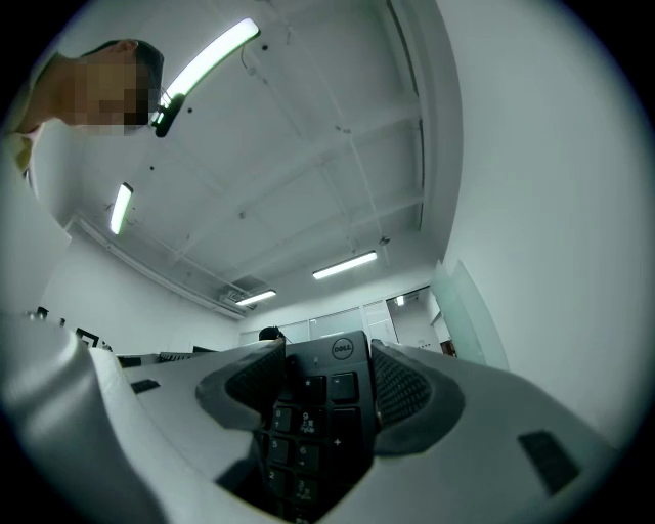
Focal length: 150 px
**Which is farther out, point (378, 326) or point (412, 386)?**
Point (378, 326) is the farther one.

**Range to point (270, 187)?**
Point (270, 187) sits about 6.8 ft away.

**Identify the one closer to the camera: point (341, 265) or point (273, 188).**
Should be point (273, 188).

